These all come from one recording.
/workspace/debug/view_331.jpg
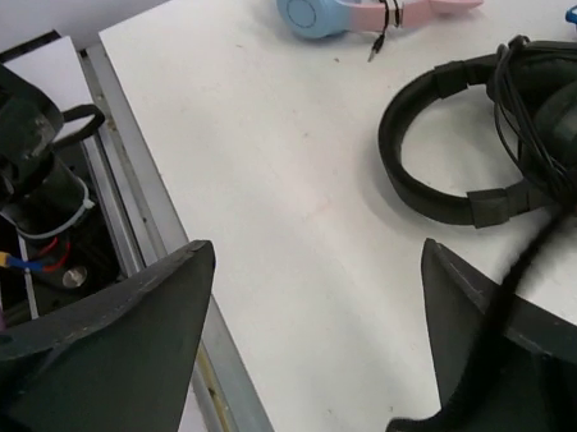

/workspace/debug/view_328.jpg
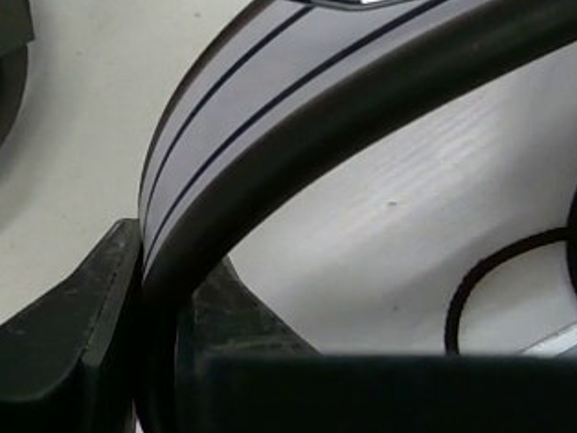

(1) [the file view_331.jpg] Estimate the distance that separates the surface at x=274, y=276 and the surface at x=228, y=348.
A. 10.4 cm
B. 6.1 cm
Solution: B
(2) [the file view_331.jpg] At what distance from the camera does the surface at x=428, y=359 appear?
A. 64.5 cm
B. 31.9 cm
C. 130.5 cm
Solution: B
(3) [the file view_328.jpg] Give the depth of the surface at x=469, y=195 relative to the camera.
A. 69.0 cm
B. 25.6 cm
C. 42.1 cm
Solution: B
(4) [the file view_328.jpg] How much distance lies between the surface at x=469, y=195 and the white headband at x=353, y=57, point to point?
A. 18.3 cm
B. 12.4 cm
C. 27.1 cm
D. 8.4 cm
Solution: A
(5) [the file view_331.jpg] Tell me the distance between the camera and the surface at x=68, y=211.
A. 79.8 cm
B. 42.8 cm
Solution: B
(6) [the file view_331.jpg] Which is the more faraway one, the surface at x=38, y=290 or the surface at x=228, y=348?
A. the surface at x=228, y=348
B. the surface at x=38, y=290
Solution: B
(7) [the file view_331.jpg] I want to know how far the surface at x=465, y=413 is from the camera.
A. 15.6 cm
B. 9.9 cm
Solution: B
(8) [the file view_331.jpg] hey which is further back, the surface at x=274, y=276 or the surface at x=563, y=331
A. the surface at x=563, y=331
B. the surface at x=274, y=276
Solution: B
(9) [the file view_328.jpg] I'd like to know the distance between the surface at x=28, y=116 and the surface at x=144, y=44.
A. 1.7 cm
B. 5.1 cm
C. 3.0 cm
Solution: B
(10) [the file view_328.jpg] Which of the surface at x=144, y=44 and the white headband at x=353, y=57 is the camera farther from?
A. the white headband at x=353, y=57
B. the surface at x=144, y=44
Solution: B
